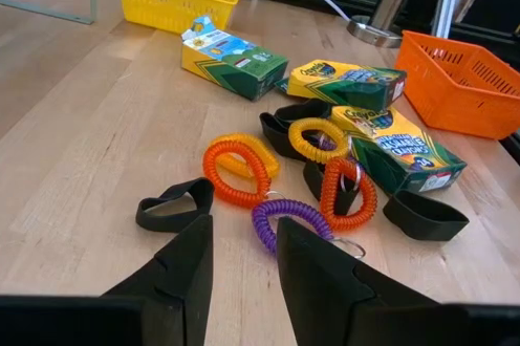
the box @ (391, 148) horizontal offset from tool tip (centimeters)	right 16.3
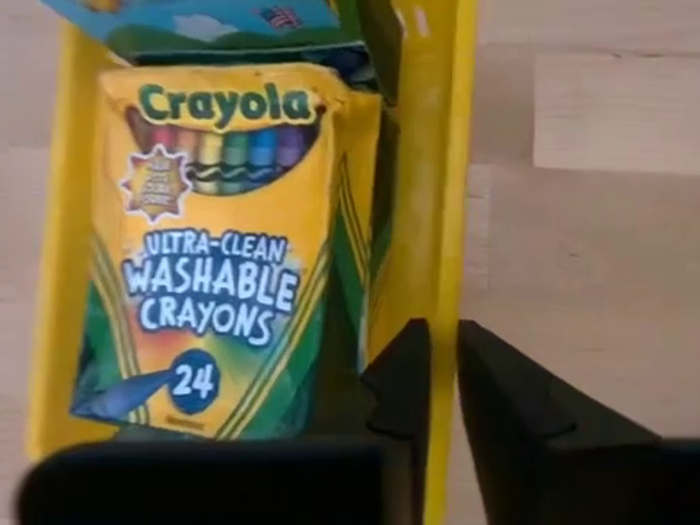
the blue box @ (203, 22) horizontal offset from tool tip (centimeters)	left 5.2
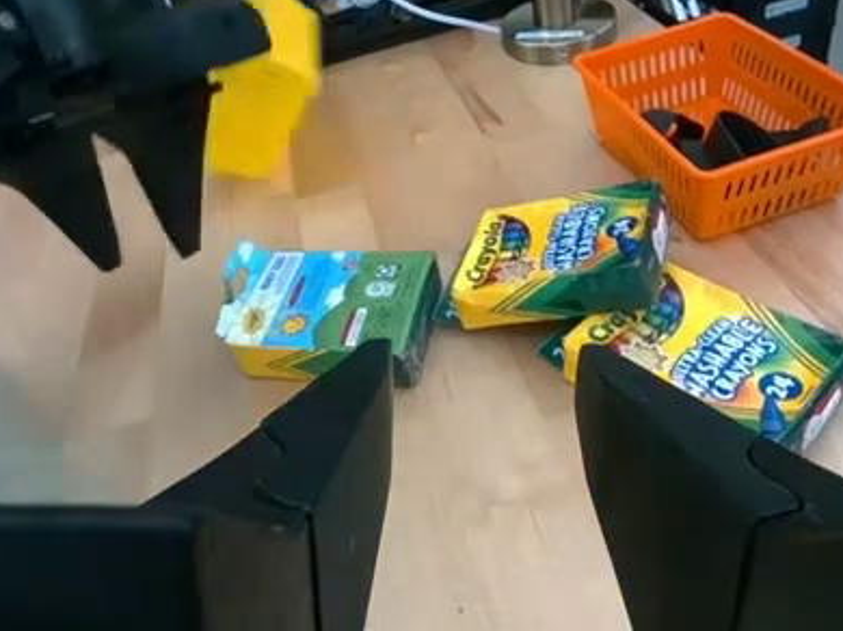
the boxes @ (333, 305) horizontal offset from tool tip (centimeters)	left 5.2
